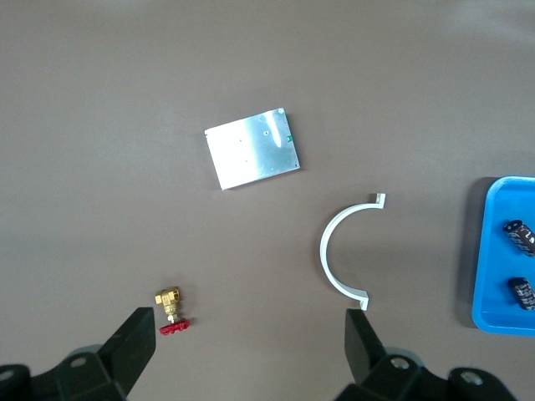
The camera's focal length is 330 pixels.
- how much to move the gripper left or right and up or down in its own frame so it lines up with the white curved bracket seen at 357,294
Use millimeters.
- 157 mm right, 123 mm down.
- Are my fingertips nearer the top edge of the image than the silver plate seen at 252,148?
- No.
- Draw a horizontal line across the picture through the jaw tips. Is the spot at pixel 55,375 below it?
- Yes.
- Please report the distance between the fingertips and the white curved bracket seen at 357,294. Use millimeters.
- Around 422 mm.
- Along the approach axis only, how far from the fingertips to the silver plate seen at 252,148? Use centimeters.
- Around 35.9 cm.
